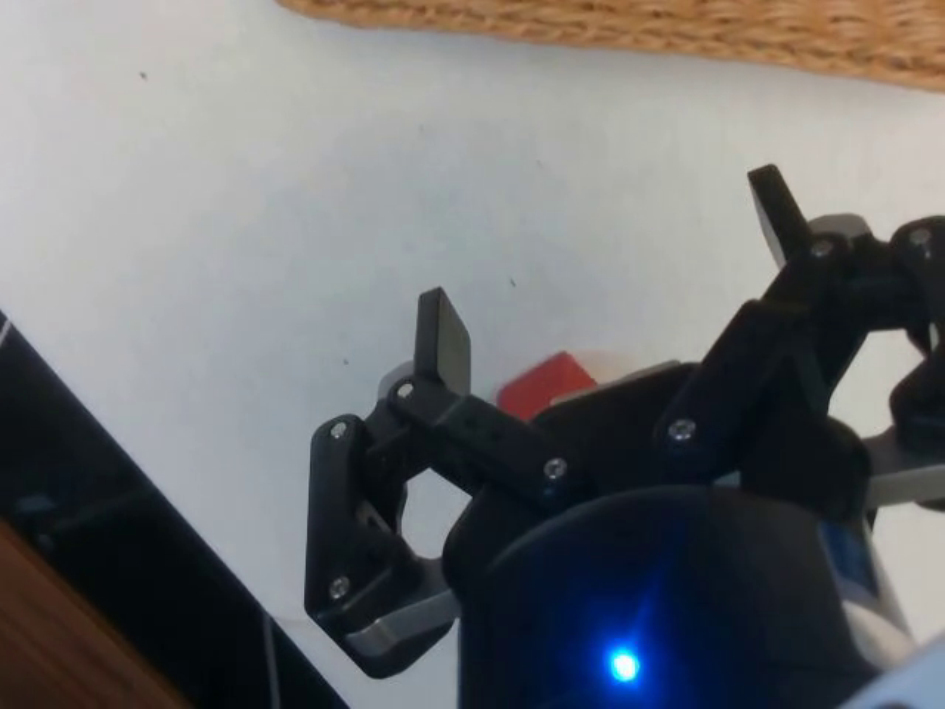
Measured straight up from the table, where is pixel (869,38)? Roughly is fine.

6cm

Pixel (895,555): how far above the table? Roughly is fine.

0cm

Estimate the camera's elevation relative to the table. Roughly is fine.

39cm

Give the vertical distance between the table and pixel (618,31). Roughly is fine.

7cm

